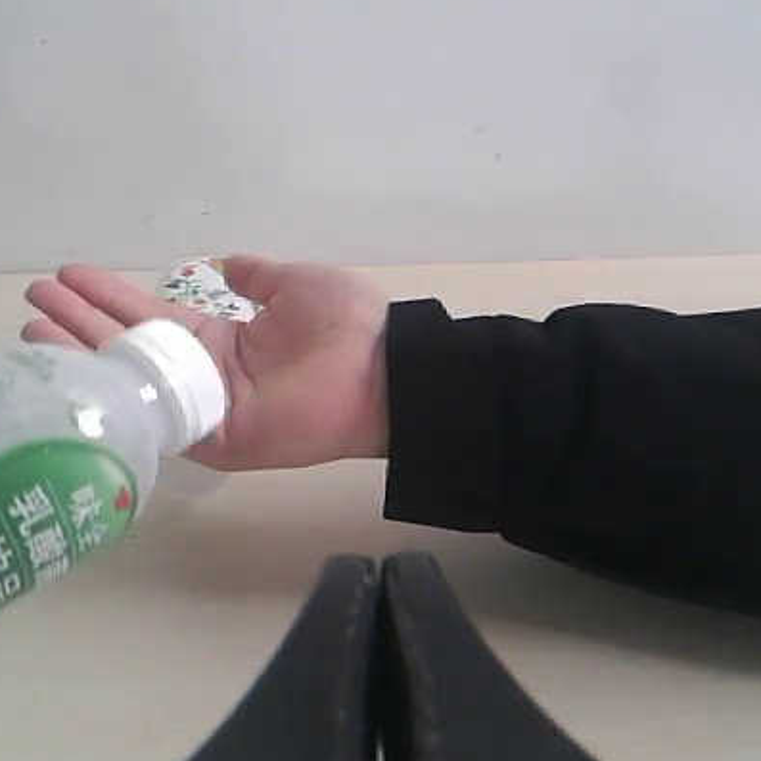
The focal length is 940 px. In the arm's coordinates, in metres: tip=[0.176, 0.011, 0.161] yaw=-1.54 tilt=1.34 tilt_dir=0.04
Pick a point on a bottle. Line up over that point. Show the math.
Bottle: pixel (27, 485)
Where the gripper would land: below the image
Gap right in the image ≈ -0.080 m
Gap up in the image ≈ 0.085 m
Image right, in the arm's axes = (cos(yaw), sin(yaw)) = (cos(-1.54), sin(-1.54)) = (0.031, -1.000)
Image up, in the arm's axes = (-sin(yaw), cos(yaw)) = (1.000, 0.031)
Move = gap right × image right + gap up × image up = -0.080 × (0.031, -1.000) + 0.085 × (1.000, 0.031) = (0.083, 0.083) m
New position = tip + move = (0.176, 0.011) + (0.083, 0.083) = (0.259, 0.094) m
Length of the move = √(0.083² + 0.083²) = 0.117 m
Lined up to begin with (within 0.02 m)? 0.117 ≥ 0.02, so no
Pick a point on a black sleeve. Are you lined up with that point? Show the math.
Black sleeve: pixel (677, 459)
Where the gripper would land: below the image
Gap right in the image ≈ 0.102 m
Gap up in the image ≈ 0.166 m
Image right, in the arm's axes = (cos(yaw), sin(yaw)) = (cos(-1.54), sin(-1.54)) = (0.031, -1.000)
Image up, in the arm's axes = (-sin(yaw), cos(yaw)) = (1.000, 0.031)
Move = gap right × image right + gap up × image up = 0.102 × (0.031, -1.000) + 0.166 × (1.000, 0.031) = (0.169, -0.097) m
New position = tip + move = (0.176, 0.011) + (0.169, -0.097) = (0.345, -0.086) m
Length of the move = √(0.169² + (-0.097)²) = 0.195 m
Lined up (within 0.02 m)? 0.195 ≥ 0.02, so no
